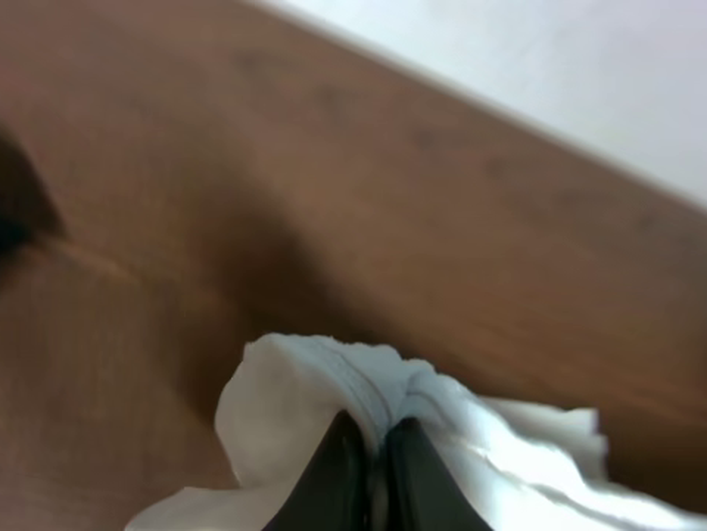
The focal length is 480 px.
Query: Quick one: depth of the spot at (71, 28) in cm? Roughly is fine.
Result: 40 centimetres
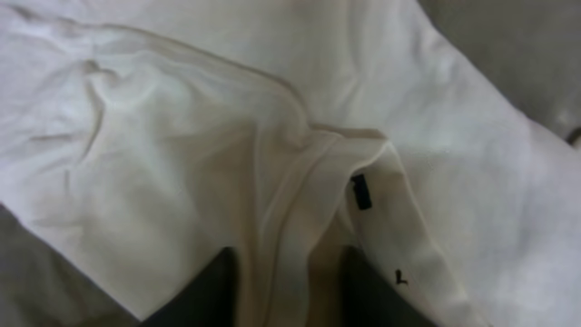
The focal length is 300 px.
Query: Quick one: depth of the spot at (450, 141) in cm? Roughly is fine.
Result: 10 centimetres
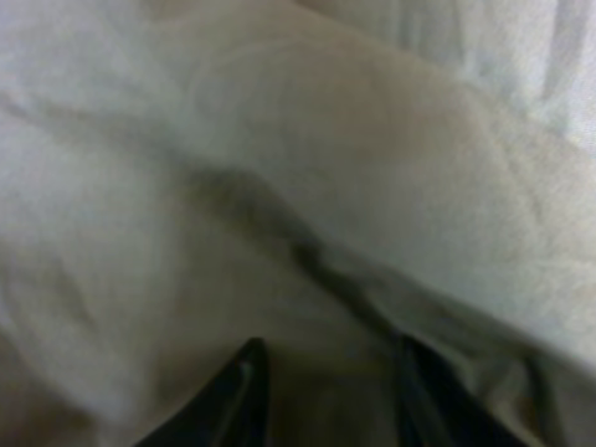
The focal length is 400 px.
Query: Quick one: depth of the spot at (260, 287) in cm? Roughly is fine.
Result: 10 centimetres
